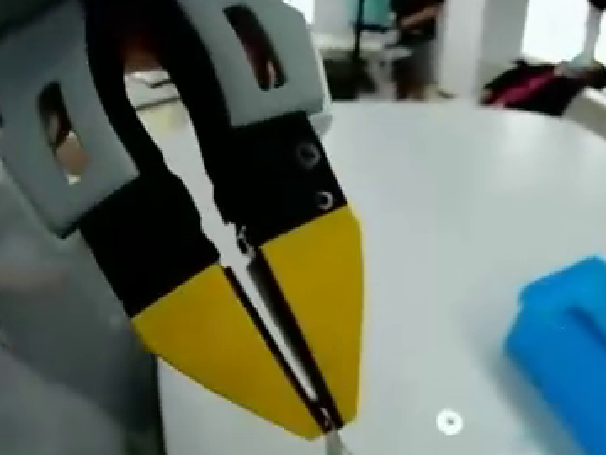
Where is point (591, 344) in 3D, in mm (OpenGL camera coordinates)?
(236, -85, -210)

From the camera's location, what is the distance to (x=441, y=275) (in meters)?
0.287

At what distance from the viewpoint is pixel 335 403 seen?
7.0 cm

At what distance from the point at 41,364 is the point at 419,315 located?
10.58 inches

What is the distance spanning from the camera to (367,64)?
215.7cm

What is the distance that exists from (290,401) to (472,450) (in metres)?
0.165

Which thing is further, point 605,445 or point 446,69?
point 446,69

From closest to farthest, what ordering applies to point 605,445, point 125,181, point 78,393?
point 125,181 < point 605,445 < point 78,393

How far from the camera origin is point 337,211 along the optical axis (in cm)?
7.0

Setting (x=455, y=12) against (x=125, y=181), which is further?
(x=455, y=12)

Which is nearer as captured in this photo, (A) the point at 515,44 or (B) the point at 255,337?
(B) the point at 255,337

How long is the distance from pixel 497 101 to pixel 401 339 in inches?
71.21

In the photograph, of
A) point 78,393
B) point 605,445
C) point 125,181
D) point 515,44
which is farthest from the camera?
point 515,44

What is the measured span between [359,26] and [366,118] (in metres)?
1.319

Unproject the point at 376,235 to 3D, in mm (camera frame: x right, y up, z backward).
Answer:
(69, -7, -334)

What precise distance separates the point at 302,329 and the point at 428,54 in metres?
2.767

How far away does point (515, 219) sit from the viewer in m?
0.363

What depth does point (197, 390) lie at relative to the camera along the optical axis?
20.4cm

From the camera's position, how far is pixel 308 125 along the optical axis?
0.072 metres

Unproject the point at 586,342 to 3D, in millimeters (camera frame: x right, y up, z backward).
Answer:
(231, -84, -212)

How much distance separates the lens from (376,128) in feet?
1.965

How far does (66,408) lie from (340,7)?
454.5 cm

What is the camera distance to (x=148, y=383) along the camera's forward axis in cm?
22.8
